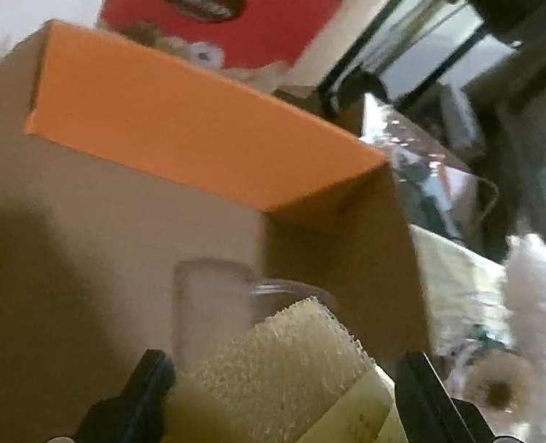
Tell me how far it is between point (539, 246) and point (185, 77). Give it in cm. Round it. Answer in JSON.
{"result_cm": 34}

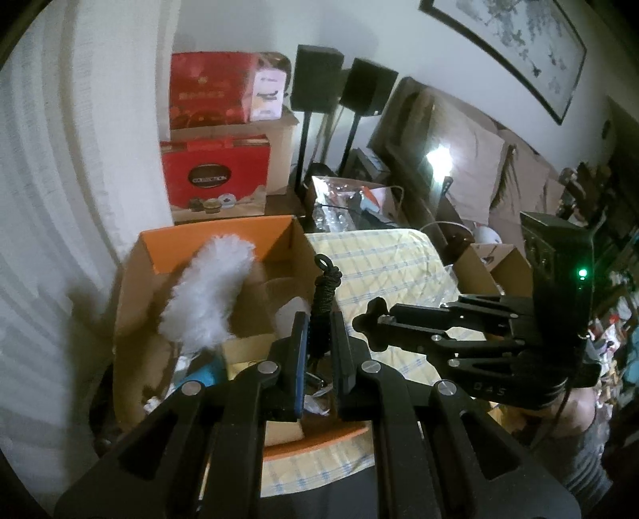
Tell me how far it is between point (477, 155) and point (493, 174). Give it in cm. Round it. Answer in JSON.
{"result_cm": 14}

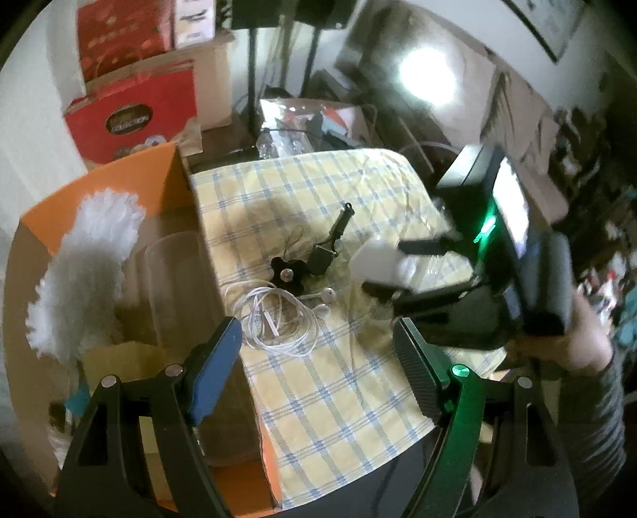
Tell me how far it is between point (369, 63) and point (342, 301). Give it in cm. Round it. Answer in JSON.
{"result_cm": 85}

